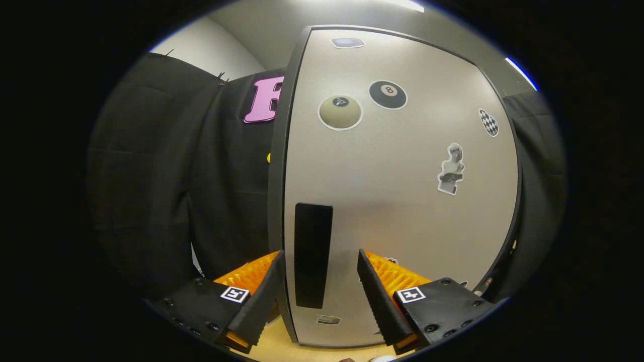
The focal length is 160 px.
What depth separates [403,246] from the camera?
5.66 inches

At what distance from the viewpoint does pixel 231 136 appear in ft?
2.073

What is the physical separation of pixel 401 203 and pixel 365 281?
0.086 metres

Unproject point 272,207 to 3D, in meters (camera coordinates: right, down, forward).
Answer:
(-0.050, 0.021, 0.148)

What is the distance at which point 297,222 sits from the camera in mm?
147

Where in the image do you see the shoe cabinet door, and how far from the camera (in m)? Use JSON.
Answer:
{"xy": [402, 201], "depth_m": 0.142}

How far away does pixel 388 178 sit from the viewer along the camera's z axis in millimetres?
142

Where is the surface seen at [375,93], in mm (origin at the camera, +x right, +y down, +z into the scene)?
(50, -111, 138)

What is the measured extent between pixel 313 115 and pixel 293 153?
0.047 meters

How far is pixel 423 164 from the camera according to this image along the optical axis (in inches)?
5.44

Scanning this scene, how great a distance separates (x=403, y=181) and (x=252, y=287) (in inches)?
6.10

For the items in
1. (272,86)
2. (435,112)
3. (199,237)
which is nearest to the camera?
(435,112)

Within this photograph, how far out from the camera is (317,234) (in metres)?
0.146

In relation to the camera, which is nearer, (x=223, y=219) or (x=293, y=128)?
(x=293, y=128)

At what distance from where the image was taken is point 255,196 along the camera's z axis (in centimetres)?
60.5

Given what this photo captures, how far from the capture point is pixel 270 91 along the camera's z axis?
25.65 inches

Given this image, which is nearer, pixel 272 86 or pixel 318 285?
pixel 318 285

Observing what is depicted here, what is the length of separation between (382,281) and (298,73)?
23.8cm
